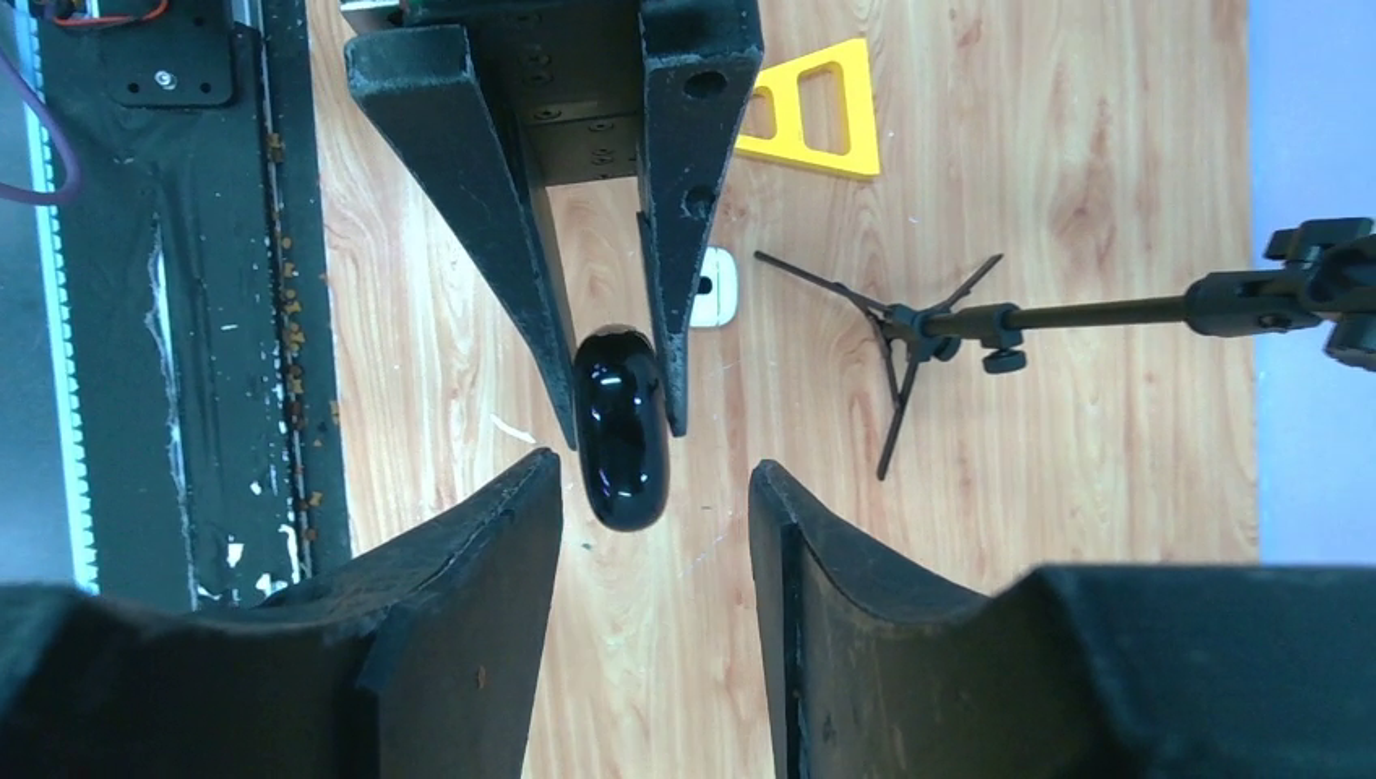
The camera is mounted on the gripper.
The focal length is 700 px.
### Quick one: depth of the small black tripod at (1235, 304)? Reply in plain English.
Seen from the camera, the small black tripod at (1235, 304) lies at a depth of 226 millimetres.

### Does the glossy black earbud at (619, 390) stretch wider than 10 millimetres? Answer yes or no.
yes

### Roughly how long would you say the glossy black earbud at (619, 390) is? Reply in plain English.
Physically, the glossy black earbud at (619, 390) is about 51 millimetres in length.

